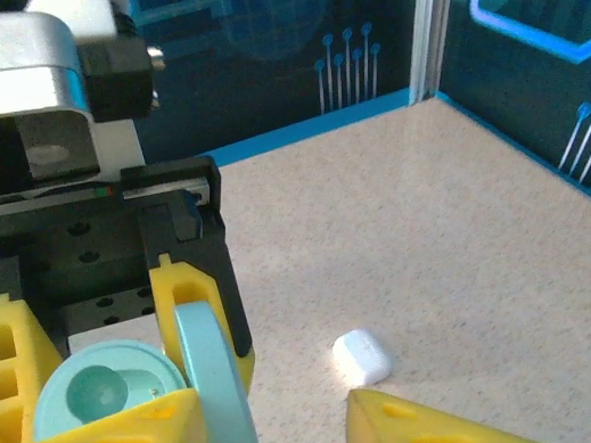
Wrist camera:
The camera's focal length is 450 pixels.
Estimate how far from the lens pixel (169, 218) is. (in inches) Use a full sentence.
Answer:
The range from the camera to pixel (169, 218) is 5.7 in.
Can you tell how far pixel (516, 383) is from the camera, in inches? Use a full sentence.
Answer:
The camera is separated from pixel (516, 383) by 17.0 in.
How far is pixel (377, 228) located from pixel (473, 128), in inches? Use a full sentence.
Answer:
The real-world distance between pixel (377, 228) and pixel (473, 128) is approximately 11.6 in.
